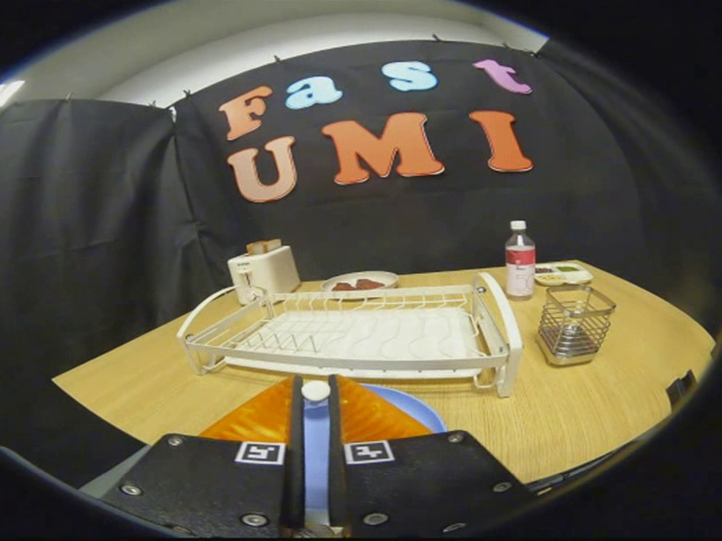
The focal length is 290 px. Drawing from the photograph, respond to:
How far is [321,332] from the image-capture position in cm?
53.1

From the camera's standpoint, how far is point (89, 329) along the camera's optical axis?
0.59 m

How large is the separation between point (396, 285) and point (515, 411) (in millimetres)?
563

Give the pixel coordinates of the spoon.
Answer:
[316, 391]

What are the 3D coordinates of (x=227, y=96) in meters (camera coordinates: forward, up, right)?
(0.835, 0.789, -0.466)

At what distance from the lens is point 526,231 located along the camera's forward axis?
2.560 ft

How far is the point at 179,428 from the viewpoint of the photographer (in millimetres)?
252

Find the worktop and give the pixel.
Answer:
(581,410)

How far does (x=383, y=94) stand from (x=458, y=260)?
632mm

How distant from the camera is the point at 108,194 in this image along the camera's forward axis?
0.67 meters

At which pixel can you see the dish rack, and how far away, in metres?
(352, 330), 0.522 metres

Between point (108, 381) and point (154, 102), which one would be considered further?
point (154, 102)

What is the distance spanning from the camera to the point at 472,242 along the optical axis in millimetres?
827

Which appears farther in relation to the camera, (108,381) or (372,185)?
(372,185)

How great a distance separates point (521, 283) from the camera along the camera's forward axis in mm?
523

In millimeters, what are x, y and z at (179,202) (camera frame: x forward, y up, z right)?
(932, 318, -689)

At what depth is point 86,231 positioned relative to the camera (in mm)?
601

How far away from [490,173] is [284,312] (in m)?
0.73

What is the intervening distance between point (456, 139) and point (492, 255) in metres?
0.41

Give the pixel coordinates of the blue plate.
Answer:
(409,405)

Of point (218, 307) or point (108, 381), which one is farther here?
point (218, 307)

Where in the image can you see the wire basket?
(574,323)
